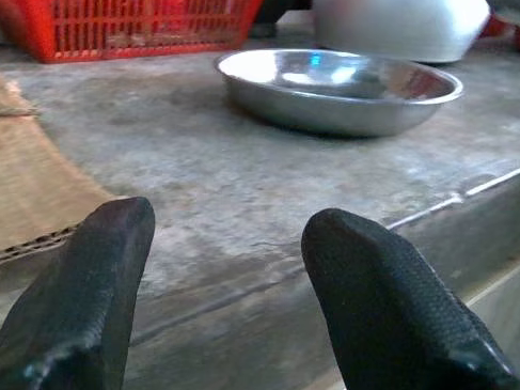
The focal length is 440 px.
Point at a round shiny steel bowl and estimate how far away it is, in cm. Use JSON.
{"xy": [384, 84], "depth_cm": 33.9}
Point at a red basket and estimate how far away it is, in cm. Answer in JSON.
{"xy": [66, 15], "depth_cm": 40.5}
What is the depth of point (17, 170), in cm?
19.4
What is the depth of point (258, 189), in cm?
20.3
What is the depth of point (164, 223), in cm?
17.3
